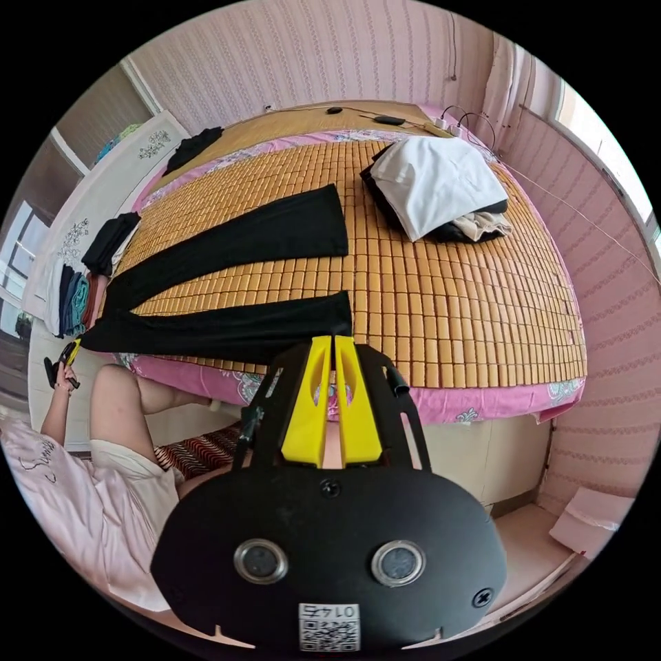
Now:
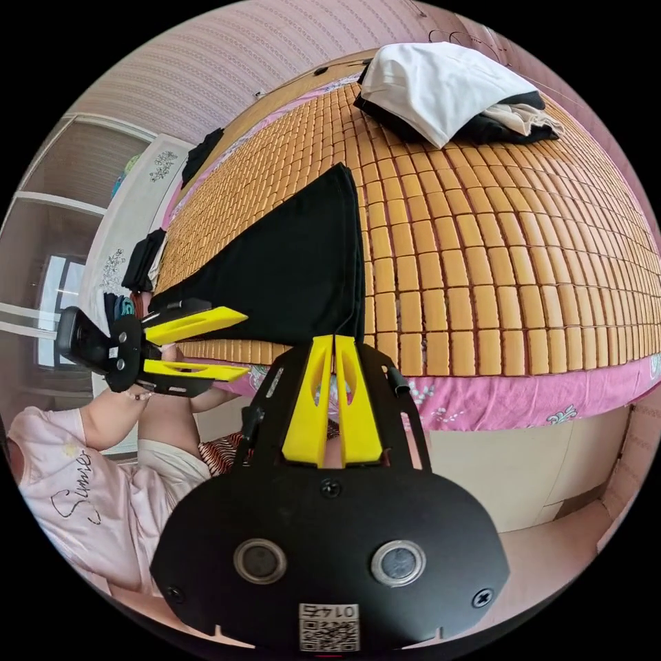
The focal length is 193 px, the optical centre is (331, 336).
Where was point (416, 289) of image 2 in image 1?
[379, 335]
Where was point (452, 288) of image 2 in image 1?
[401, 337]
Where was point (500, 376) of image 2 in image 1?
[424, 387]
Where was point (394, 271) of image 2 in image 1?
[368, 321]
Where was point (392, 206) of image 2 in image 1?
[372, 277]
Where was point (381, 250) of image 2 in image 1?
[360, 306]
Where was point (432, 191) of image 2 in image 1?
[399, 272]
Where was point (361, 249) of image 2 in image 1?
[348, 302]
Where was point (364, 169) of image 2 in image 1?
[357, 241]
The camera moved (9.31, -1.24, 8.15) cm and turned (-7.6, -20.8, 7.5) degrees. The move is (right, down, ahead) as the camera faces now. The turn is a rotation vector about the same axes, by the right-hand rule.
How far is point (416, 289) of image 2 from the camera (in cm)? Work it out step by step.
In image 1: (379, 335)
Lens distortion: too large to triangulate
Depth by eye ≈ 16.6 cm
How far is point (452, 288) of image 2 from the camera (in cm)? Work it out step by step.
In image 1: (401, 337)
Lens distortion: too large to triangulate
Depth by eye ≈ 15.0 cm
